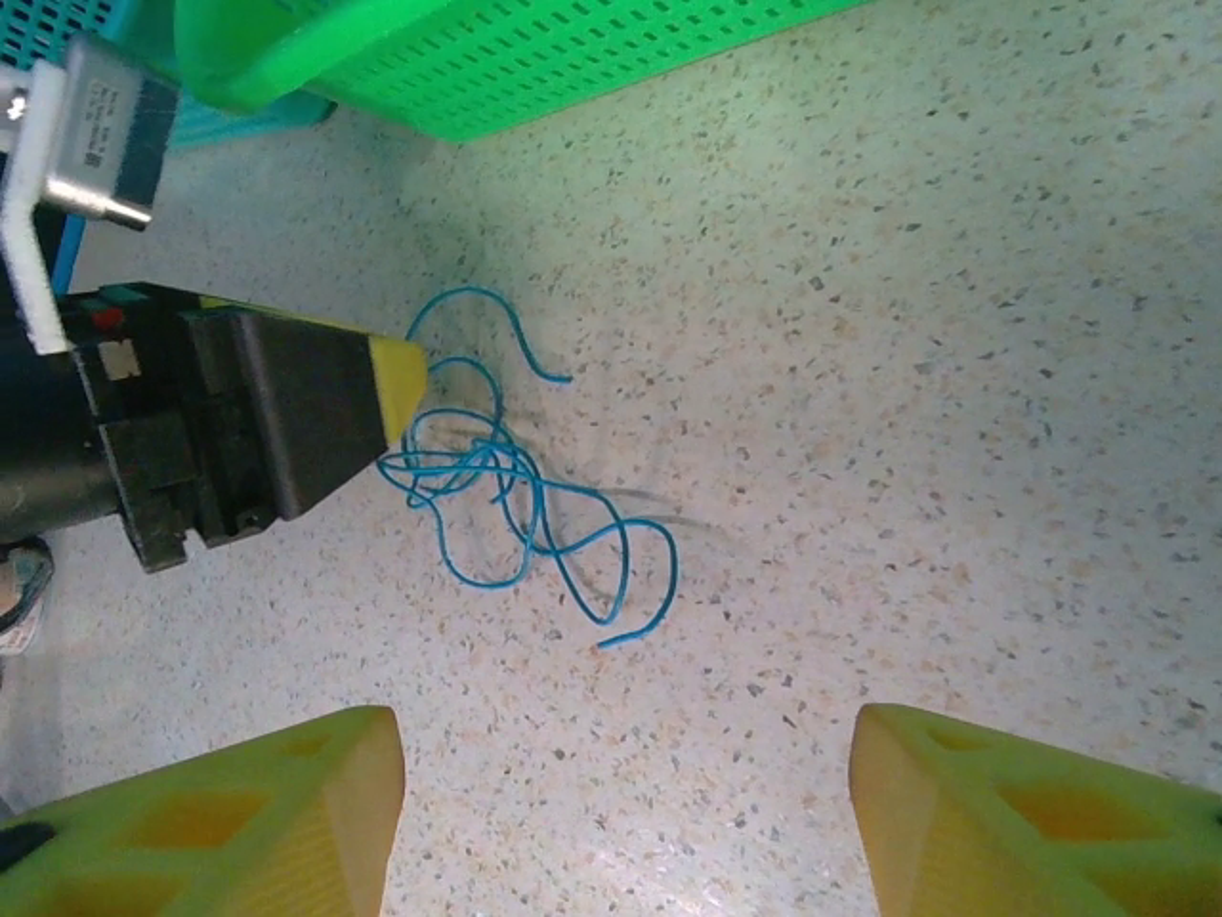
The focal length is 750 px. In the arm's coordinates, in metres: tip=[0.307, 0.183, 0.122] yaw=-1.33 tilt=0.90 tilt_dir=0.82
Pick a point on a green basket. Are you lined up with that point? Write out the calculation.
Green basket: pixel (451, 67)
Spot straight below the gripper: (882, 701)
Gap right in the picture ≈ -0.097 m
Gap up in the picture ≈ 0.190 m
Picture right, in the arm's axes = (cos(yaw), sin(yaw)) = (cos(-1.33), sin(-1.33)) = (0.238, -0.971)
Picture up, in the arm's axes = (-sin(yaw), cos(yaw)) = (0.971, 0.238)
Move = gap right × picture right + gap up × picture up = -0.097 × (0.238, -0.971) + 0.190 × (0.971, 0.238) = (0.161, 0.139) m
Target = tip + move = (0.307, 0.183) + (0.161, 0.139) = (0.468, 0.322) m
Distance to move = √(0.161² + 0.139²) = 0.213 m
Lined up (within 0.02 m)? 0.213 ≥ 0.02, so no
